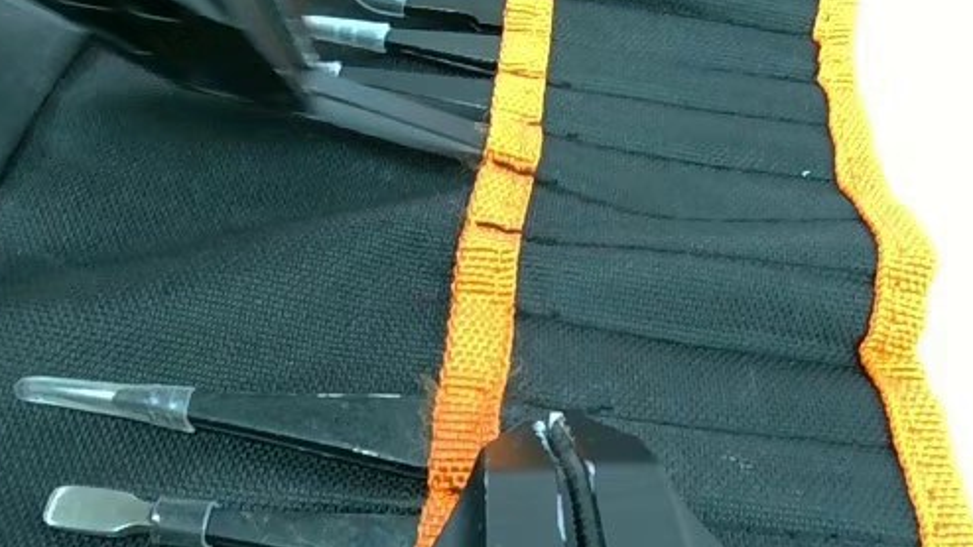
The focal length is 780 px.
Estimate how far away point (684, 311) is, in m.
0.116
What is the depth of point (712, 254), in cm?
12.1
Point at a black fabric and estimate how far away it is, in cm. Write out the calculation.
Pixel: (696, 280)
Edges: (517, 346), (871, 290)
Span in pixels = √((871 − 517)² + (346 − 290)²) = 358 px
True span ≈ 5.6 cm
Depth = focal length × true span / span in pixels = 780 × 5.6 / 358 = 12.2 cm
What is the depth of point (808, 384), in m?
0.115
